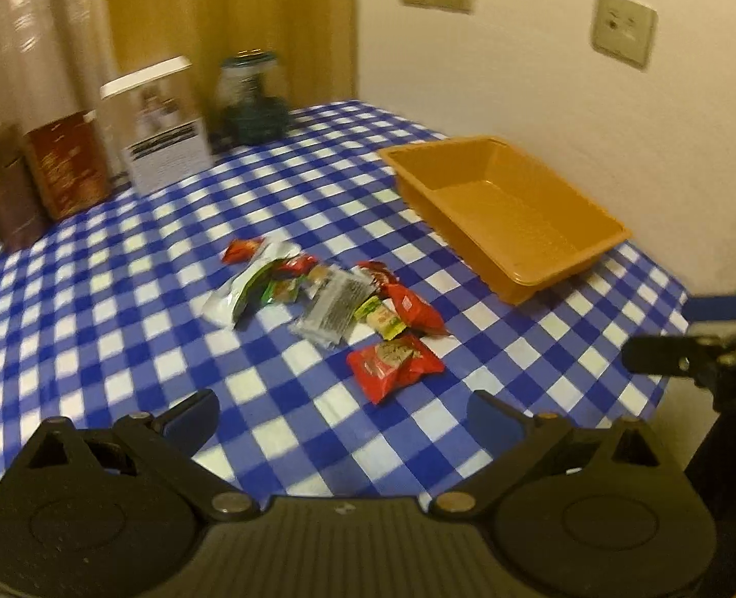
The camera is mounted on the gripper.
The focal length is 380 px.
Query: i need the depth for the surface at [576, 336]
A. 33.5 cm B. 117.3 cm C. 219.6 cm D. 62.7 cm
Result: A. 33.5 cm
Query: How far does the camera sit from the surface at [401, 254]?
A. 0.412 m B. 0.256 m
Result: A. 0.412 m
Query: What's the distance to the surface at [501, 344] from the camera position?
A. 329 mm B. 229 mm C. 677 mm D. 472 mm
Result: A. 329 mm
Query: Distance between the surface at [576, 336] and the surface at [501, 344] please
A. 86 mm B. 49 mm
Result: A. 86 mm
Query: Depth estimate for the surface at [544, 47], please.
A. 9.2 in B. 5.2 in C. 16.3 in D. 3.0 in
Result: C. 16.3 in
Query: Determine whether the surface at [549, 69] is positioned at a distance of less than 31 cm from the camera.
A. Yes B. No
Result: B. No
